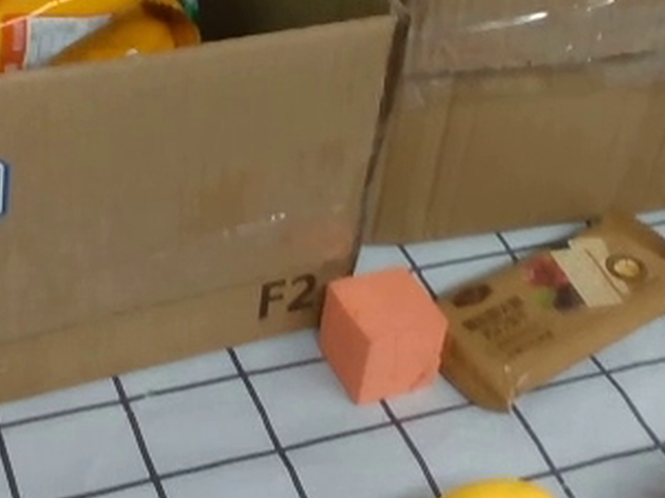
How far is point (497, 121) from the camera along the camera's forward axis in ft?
1.859

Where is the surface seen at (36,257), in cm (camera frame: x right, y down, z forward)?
(-10.2, 0.3, 45.5)

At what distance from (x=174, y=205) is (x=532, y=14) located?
0.546 feet

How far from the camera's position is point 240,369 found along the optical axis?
1.744ft

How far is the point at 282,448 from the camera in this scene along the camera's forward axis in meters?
0.505

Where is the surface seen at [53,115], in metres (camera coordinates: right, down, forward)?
(-0.087, -0.042, 0.413)

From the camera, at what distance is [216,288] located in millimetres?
511

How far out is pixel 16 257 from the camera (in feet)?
1.481

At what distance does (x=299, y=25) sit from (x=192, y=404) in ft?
0.517

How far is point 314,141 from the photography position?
1.579ft

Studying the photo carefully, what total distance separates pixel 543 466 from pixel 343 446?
0.077 metres

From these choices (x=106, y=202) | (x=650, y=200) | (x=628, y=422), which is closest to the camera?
(x=106, y=202)

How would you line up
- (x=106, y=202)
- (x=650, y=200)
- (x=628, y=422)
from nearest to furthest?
1. (x=106, y=202)
2. (x=628, y=422)
3. (x=650, y=200)

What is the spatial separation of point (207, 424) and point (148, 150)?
11.9cm

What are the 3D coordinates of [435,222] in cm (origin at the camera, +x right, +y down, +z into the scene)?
(4.7, -1.2, 60.1)

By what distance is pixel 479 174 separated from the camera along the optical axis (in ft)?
1.926

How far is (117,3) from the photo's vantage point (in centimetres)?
39.0

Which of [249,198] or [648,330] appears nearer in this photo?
[249,198]

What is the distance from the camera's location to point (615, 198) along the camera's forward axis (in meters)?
0.628

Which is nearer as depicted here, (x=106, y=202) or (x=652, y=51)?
(x=106, y=202)

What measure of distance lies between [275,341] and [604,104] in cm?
17.8

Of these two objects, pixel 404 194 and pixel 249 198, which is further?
pixel 404 194

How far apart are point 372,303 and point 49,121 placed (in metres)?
0.162
